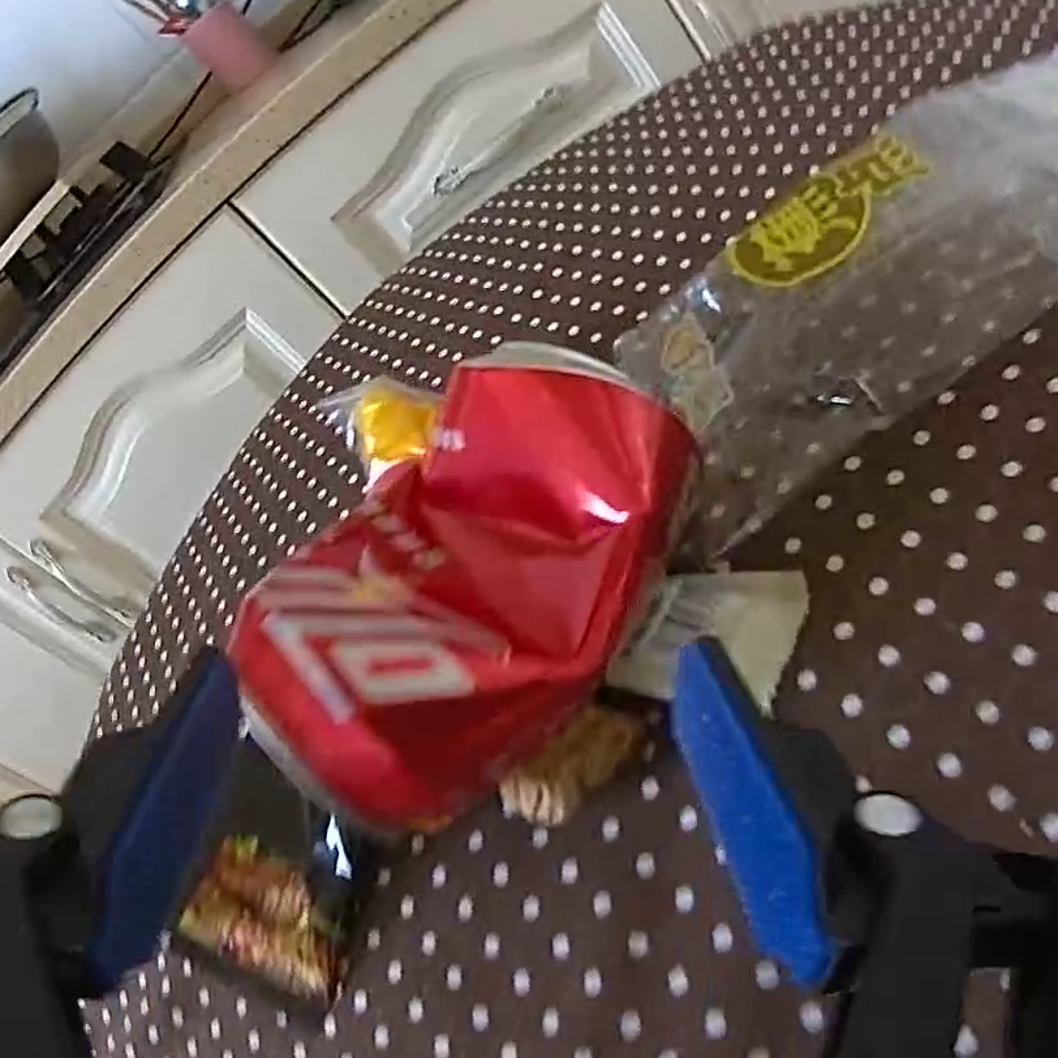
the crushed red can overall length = 9.7 cm
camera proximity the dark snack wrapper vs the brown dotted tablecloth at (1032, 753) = the brown dotted tablecloth
